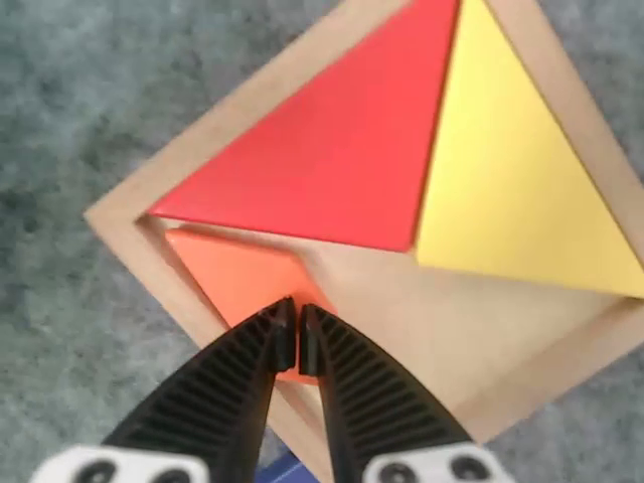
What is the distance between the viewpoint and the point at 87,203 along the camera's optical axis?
126mm

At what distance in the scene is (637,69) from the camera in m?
0.12

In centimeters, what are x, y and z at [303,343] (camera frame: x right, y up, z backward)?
(-0.3, -2.8, -11.7)

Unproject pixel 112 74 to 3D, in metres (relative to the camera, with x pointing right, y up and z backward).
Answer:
(-0.052, 0.041, -0.117)

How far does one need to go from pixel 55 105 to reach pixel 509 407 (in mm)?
160

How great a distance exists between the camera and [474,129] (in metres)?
0.11

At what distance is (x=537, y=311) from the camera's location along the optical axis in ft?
0.46

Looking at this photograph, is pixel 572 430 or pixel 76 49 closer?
pixel 76 49

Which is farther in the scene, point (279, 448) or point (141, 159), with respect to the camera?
point (279, 448)

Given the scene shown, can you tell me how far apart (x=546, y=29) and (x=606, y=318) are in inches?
3.40

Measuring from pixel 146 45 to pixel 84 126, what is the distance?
0.03m

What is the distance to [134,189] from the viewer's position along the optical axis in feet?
0.39

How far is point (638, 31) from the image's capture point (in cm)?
11.6

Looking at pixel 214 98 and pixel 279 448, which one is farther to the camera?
pixel 279 448

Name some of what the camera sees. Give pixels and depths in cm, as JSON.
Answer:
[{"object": "large red triangle", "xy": [332, 162], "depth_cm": 11.9}, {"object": "large yellow triangle", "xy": [513, 192], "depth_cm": 11.9}, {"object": "tray", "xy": [132, 236], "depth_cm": 12.0}, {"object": "small orange triangle", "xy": [236, 277], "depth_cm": 12.7}]

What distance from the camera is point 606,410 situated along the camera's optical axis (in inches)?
6.04

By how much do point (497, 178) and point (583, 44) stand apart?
0.04 metres

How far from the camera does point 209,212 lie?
0.12 meters
